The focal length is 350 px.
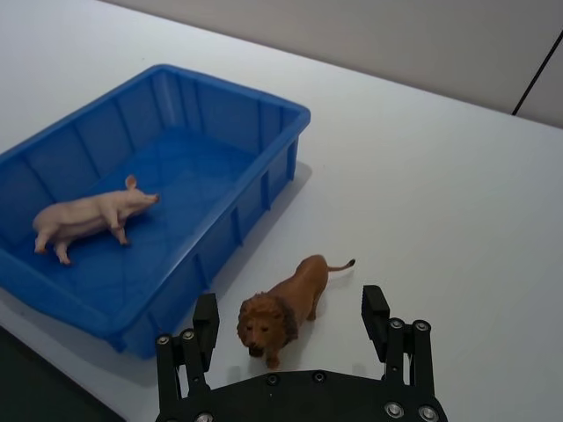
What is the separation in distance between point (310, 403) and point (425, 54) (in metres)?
0.49

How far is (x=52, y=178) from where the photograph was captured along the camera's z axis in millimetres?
286

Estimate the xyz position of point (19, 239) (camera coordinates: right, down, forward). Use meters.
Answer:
(-0.211, 0.023, 0.278)

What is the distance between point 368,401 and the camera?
0.336 ft

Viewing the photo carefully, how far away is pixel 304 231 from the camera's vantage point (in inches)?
12.13

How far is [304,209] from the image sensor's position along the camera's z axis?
0.33m

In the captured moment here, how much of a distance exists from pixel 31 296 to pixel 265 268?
0.512 feet

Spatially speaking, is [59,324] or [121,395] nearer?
[121,395]

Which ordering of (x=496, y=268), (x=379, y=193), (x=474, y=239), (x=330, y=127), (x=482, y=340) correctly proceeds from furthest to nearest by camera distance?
(x=330, y=127), (x=379, y=193), (x=474, y=239), (x=496, y=268), (x=482, y=340)

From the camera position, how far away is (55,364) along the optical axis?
0.23m

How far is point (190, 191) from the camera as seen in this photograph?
33.1cm

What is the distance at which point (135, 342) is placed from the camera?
0.21 metres

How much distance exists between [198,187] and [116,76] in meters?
0.27

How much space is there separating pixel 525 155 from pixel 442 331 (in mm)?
255

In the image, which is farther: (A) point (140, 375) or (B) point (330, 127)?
(B) point (330, 127)

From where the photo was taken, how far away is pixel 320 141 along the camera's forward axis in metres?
0.40

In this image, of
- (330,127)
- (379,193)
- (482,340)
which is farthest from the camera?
(330,127)

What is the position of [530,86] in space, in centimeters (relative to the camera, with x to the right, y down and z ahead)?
(31.2, -15.5, 42.6)

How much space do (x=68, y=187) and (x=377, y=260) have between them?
275 mm

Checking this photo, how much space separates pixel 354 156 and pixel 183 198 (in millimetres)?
187

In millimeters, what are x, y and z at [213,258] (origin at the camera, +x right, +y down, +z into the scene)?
(-49, 35, 257)

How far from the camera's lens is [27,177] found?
268 mm

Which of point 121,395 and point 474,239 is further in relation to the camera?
point 474,239
